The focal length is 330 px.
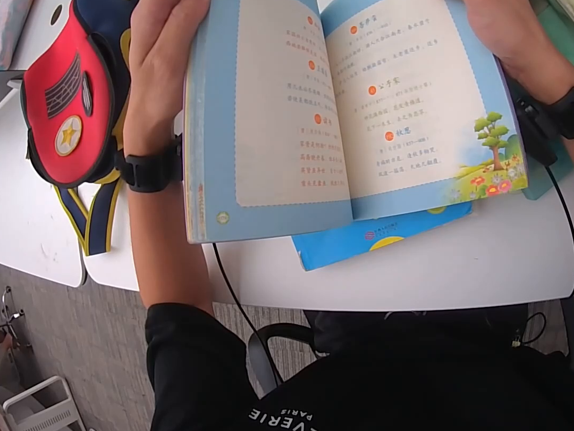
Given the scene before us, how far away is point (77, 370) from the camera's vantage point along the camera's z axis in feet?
6.651

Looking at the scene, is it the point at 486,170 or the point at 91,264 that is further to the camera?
the point at 91,264

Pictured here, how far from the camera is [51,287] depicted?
2035 millimetres

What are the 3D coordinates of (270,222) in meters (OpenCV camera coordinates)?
(-0.011, 0.005, 0.212)

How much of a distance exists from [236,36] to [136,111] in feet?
0.292

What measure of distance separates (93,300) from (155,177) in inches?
77.36

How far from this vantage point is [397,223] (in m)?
0.294

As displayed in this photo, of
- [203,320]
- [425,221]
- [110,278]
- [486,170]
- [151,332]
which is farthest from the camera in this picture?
[110,278]

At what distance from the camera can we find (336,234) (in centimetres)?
31.6

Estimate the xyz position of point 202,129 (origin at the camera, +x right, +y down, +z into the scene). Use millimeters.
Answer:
(-52, -51, 189)

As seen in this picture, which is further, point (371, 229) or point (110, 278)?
point (110, 278)

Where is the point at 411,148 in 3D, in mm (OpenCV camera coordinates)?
(98, -53, 240)

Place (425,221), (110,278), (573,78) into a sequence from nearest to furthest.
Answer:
1. (573,78)
2. (425,221)
3. (110,278)

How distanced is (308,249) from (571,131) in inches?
10.42

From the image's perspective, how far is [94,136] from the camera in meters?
0.368

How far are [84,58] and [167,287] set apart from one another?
0.319 metres

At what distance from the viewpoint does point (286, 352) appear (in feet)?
4.080

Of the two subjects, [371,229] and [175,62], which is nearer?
[175,62]

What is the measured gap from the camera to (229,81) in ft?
0.624

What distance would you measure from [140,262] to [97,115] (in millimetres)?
205

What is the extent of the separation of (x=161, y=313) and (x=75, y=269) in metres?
0.362

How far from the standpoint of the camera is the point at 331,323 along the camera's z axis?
533mm

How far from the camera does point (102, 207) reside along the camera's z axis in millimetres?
446
